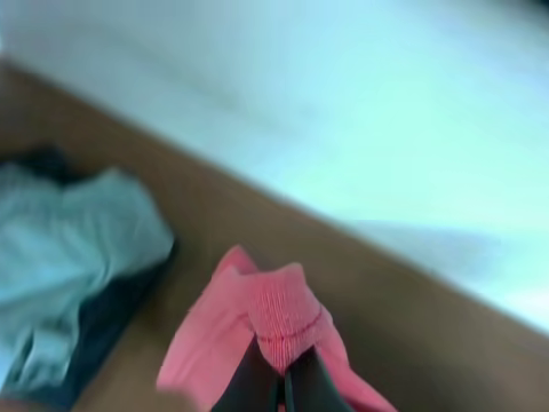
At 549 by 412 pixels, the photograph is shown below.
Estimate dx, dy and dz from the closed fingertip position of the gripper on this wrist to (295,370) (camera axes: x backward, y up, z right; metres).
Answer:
(0.028, 0.004, 0.002)

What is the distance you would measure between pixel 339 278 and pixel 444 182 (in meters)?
0.212

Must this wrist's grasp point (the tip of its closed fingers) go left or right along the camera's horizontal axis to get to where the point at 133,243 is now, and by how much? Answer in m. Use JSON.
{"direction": "left", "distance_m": 0.158}

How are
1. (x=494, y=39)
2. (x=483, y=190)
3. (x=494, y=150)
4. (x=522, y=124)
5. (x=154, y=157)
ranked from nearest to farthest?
(x=494, y=39)
(x=522, y=124)
(x=494, y=150)
(x=483, y=190)
(x=154, y=157)

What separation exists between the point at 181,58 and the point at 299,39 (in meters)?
0.175

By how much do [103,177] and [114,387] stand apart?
9.01 inches

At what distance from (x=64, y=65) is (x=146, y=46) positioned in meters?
0.173

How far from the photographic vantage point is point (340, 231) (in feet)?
2.102

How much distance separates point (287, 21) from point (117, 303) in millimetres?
376

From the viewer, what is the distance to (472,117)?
440mm

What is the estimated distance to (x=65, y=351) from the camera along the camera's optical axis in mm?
332

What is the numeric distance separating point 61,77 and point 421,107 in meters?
0.566

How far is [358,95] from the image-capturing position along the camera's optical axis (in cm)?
47.0

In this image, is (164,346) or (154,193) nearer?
(164,346)

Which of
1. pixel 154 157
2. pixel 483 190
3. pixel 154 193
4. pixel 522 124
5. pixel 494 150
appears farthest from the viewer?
pixel 154 157

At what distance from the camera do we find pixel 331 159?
556 mm

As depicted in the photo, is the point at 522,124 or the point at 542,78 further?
the point at 522,124

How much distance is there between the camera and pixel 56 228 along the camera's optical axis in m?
0.384

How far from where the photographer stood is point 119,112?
629 mm

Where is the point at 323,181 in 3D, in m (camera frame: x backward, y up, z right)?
(-0.590, 0.039, 0.078)

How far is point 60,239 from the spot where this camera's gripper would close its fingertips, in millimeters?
360

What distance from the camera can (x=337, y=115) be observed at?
50.0 cm

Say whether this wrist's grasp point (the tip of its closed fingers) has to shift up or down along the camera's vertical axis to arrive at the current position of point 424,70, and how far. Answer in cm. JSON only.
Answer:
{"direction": "up", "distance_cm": 19.1}

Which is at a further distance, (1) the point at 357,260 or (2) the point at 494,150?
(1) the point at 357,260

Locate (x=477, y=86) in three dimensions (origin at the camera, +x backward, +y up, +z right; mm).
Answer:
(-415, 137, 232)

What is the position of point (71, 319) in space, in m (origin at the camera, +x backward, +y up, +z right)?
(-0.355, -0.108, -0.192)

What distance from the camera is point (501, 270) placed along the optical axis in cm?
59.8
